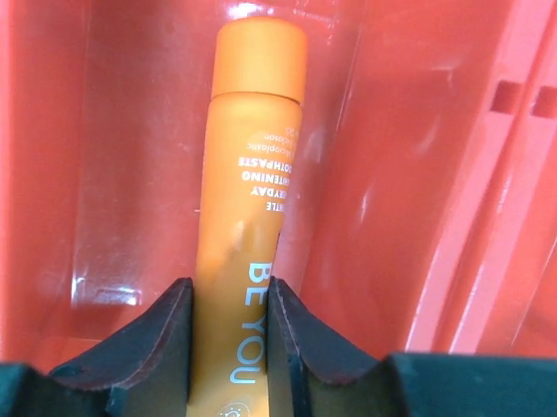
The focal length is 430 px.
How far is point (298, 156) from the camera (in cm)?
17.2
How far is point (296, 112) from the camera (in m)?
0.126
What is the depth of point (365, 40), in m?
0.155
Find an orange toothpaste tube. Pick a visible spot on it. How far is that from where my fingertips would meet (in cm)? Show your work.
Where the fingertips would meet: at (209, 288), depth ≈ 14.9 cm
Orange toothpaste tube: at (261, 44), depth ≈ 11.8 cm
Forward = object depth - fingertip depth = 11.8 - 14.9 = -3.1 cm
Right of the fingertips ≈ 1.6 cm
Down from the fingertips ≈ -7.1 cm
Straight-line distance = sqrt(forward^2 + right^2 + down^2) = sqrt((-3.1)^2 + 1.6^2 + (-7.1)^2) = 7.9 cm
